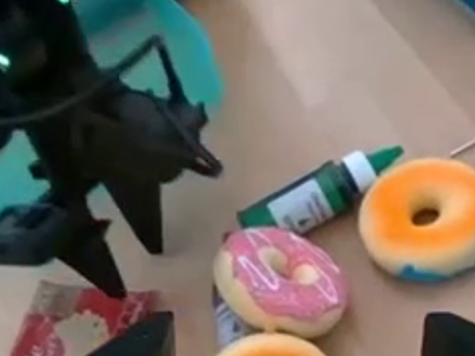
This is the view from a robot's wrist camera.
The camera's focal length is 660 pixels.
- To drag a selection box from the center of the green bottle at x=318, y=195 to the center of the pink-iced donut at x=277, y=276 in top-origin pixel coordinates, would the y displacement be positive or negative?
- positive
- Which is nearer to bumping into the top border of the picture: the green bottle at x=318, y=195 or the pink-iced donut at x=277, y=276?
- the green bottle
